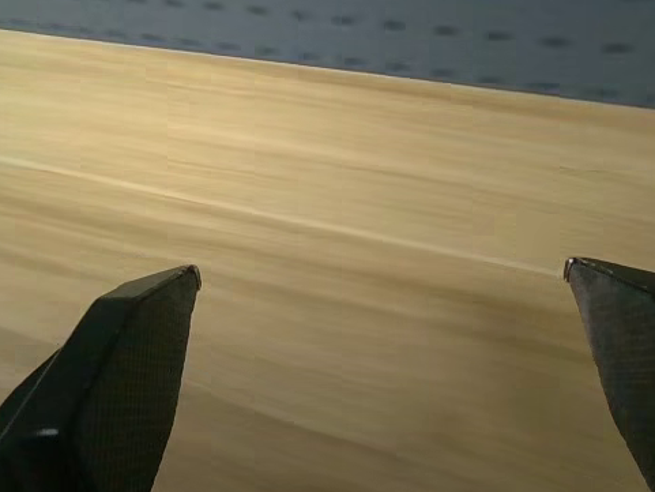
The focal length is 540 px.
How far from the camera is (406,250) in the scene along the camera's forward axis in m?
0.187

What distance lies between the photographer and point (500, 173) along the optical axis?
8.53 inches

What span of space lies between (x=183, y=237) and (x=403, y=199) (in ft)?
0.278

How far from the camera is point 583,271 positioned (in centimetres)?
10.0

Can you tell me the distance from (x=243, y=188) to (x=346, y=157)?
0.153ft

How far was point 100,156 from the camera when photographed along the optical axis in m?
0.241

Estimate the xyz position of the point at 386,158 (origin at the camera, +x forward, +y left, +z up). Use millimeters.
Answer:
(228, -25, 37)

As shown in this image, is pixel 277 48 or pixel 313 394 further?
pixel 277 48

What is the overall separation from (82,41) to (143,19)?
5.3 cm

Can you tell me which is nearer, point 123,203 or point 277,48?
point 123,203

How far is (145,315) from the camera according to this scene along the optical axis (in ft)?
0.257

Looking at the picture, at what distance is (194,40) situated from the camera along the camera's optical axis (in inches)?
11.40

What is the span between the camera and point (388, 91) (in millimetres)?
261

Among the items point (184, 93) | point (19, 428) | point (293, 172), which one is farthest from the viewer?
point (184, 93)

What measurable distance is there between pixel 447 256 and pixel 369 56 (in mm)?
128

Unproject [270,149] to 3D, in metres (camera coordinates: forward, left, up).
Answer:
(0.238, 0.025, 0.043)

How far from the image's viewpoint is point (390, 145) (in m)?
0.234

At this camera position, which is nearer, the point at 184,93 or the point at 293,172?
the point at 293,172

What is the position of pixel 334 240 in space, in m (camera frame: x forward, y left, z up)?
(0.194, -0.002, 0.002)

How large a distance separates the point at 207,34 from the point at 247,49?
23 mm

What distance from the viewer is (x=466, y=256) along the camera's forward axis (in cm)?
18.2

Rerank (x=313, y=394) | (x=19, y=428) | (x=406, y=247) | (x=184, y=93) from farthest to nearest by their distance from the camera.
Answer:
1. (x=184, y=93)
2. (x=406, y=247)
3. (x=313, y=394)
4. (x=19, y=428)

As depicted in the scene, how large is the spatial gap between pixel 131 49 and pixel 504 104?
208mm
